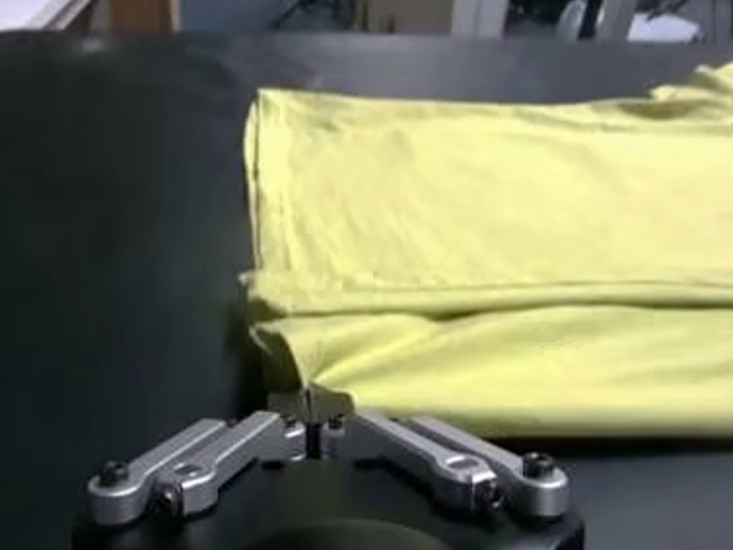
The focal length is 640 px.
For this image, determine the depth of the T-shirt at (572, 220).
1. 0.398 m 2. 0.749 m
1. 0.398 m
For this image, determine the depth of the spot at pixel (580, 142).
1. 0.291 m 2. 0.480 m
2. 0.480 m
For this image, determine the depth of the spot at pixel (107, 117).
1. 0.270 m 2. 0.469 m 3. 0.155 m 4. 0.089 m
2. 0.469 m
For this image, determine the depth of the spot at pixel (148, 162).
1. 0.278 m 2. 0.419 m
2. 0.419 m
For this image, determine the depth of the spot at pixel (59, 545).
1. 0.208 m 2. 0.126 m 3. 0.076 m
1. 0.208 m
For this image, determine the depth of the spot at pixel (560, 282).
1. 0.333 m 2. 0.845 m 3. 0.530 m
1. 0.333 m
